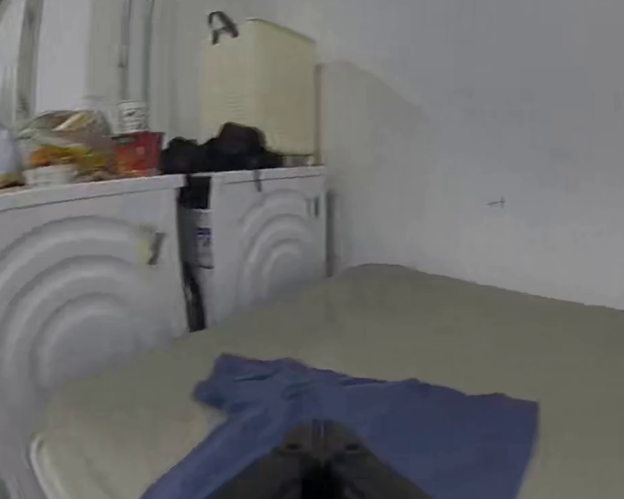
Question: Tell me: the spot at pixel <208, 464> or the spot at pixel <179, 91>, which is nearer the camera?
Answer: spot at pixel <208, 464>

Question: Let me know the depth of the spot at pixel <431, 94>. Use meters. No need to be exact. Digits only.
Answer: 1.2

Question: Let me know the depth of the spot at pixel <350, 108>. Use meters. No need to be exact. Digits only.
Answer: 1.4

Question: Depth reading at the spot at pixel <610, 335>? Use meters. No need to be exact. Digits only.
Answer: 0.7

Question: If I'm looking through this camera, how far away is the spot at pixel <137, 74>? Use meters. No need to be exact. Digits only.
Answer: 1.5

